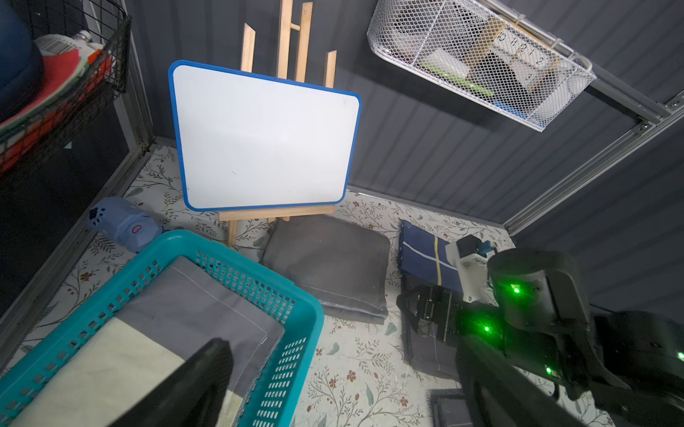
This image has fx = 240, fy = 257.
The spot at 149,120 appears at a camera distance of 0.561m.
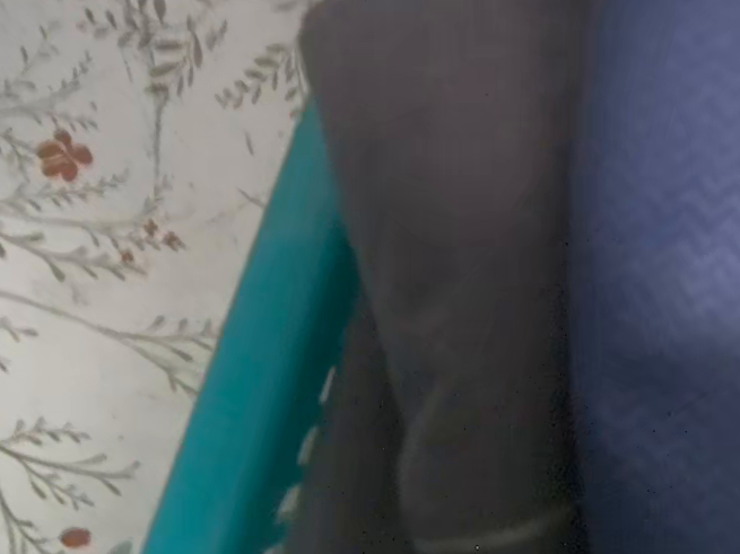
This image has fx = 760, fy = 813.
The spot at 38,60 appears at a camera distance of 0.247m.
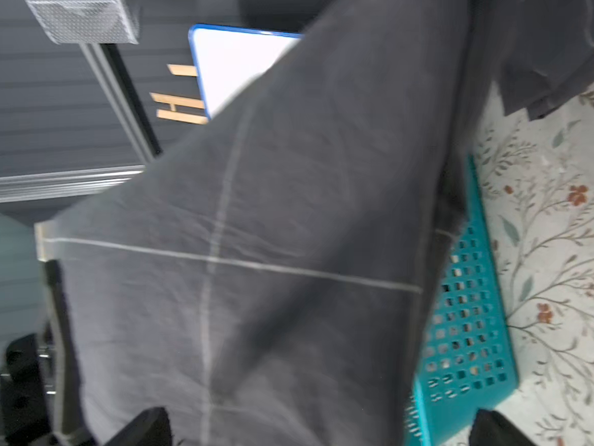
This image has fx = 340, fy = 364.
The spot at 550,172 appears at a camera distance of 0.232m.
